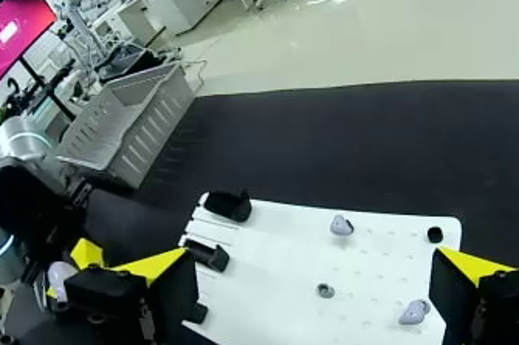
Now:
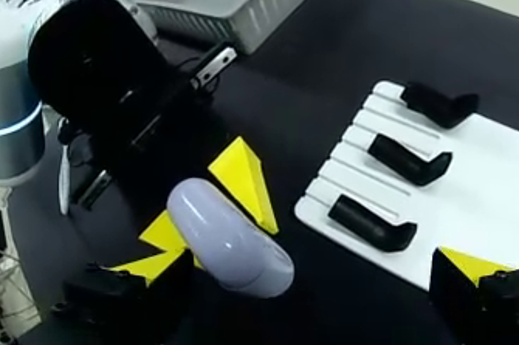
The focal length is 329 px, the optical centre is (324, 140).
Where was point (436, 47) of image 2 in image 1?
[251, 148]
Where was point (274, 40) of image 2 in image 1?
[152, 173]
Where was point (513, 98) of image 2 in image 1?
[307, 173]
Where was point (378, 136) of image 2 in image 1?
[185, 240]
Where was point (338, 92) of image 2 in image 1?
[182, 208]
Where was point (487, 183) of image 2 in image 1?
[271, 259]
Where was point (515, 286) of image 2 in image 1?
on the gripper
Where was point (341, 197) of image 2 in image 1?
hidden
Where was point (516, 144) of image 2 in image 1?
[300, 218]
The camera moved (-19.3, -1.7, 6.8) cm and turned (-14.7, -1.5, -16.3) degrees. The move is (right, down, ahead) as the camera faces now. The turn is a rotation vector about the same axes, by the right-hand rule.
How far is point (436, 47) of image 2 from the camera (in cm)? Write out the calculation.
Same point in image 1: (251, 148)
Lens distortion: too large to triangulate
Depth by eye ≈ 34.1 cm
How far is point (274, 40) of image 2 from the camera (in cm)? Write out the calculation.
Same point in image 1: (152, 173)
Lens distortion: too large to triangulate
Depth by eye ≈ 40.6 cm
